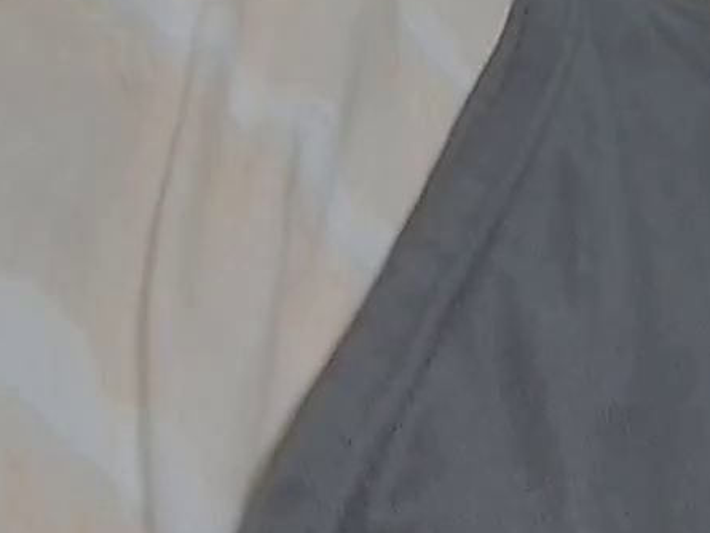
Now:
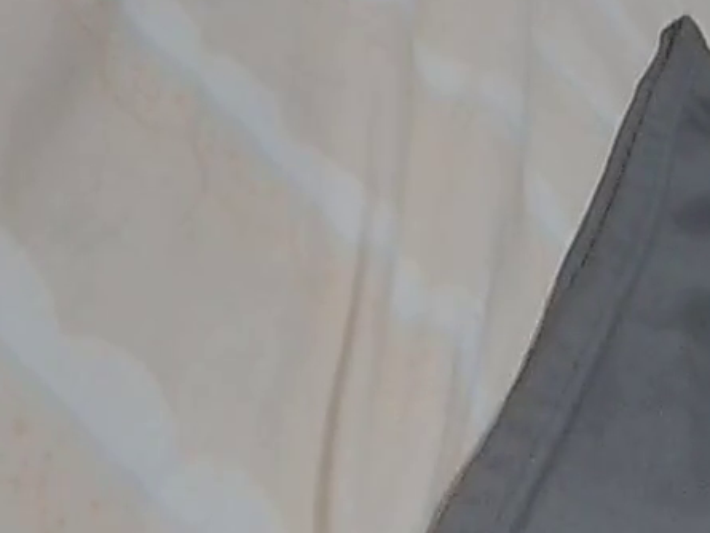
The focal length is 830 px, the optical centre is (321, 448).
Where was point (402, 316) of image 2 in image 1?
[242, 123]
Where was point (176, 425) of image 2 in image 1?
out of view
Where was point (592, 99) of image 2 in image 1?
out of view
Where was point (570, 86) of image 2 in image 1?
out of view
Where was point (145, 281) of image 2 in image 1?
out of view
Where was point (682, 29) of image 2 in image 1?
out of view
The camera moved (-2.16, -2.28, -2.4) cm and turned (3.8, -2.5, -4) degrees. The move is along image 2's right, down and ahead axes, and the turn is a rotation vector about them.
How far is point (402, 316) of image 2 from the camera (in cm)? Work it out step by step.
Match in image 1: (242, 123)
Lens distortion: too large to triangulate
Depth by eye ≈ 17.7 cm
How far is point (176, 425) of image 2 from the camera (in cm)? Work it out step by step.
Match in image 1: out of view, so can't triangulate
Depth by eye ≈ 14.1 cm
